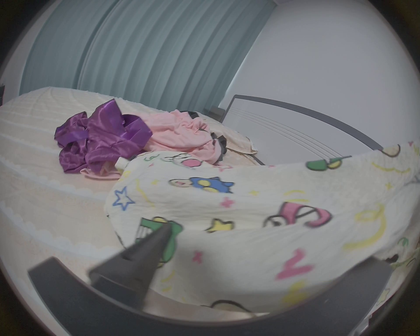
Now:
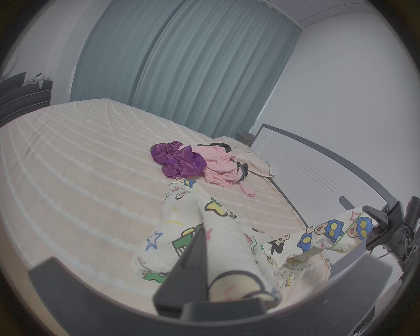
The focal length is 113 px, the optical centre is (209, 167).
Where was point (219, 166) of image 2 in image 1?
[179, 138]
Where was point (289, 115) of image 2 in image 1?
[267, 82]
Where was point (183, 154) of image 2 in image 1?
[99, 119]
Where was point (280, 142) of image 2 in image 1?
[260, 111]
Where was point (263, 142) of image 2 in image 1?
[237, 115]
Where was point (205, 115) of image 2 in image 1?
[165, 89]
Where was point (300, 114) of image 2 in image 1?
[281, 80]
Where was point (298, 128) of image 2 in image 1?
[280, 94]
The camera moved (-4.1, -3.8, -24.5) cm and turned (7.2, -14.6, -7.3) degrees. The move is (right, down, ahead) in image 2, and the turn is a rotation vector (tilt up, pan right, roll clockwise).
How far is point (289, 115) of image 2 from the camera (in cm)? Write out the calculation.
Same point in image 1: (267, 82)
Lens distortion: too large to triangulate
Estimated depth ≈ 92.9 cm
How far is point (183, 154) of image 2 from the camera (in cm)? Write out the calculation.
Same point in image 1: (99, 119)
Lens distortion: too large to triangulate
Estimated depth ≈ 44.2 cm
